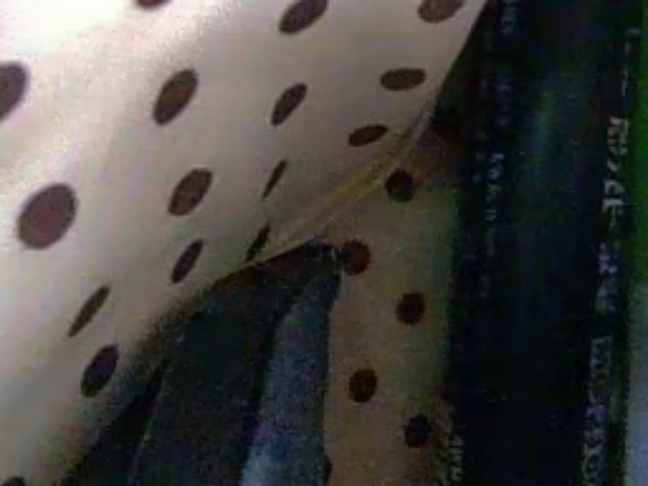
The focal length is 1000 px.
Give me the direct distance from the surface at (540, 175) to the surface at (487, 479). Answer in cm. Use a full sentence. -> Between the surface at (540, 175) and the surface at (487, 479), the distance is 3.2 centimetres.
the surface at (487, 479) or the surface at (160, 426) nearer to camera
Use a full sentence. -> Weighing the surface at (487, 479) against the surface at (160, 426) for camera distance, the nearer is the surface at (160, 426).
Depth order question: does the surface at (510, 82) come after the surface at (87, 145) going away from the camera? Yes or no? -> yes
